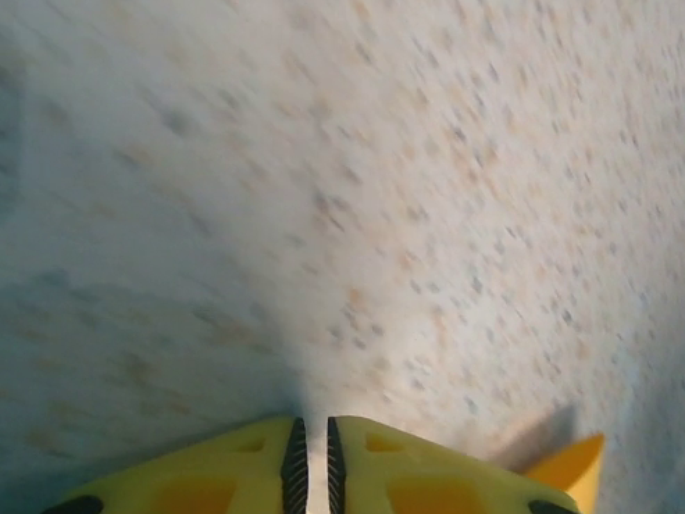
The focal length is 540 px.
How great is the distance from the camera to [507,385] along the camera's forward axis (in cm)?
13.8

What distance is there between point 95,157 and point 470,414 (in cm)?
10.1

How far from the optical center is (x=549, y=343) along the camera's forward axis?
148 millimetres

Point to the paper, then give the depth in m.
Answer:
[570, 463], 0.150 m

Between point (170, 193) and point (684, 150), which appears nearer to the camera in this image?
point (170, 193)

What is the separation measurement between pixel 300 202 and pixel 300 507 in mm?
50

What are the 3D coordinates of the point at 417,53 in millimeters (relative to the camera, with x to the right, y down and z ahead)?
(13, -36, 97)

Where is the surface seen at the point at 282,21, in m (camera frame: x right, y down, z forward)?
(-0.009, -0.035, 0.078)

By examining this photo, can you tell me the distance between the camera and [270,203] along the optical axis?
3.25 inches

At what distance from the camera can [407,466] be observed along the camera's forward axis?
2.85 inches

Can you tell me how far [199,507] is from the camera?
7.1 centimetres

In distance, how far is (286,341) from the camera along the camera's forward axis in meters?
0.09

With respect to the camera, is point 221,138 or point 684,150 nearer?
point 221,138

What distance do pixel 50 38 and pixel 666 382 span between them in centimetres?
23.1

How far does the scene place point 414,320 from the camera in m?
0.11

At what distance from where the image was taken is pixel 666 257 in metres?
0.19

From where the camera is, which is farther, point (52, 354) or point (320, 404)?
point (320, 404)

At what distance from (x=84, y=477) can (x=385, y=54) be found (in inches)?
3.14
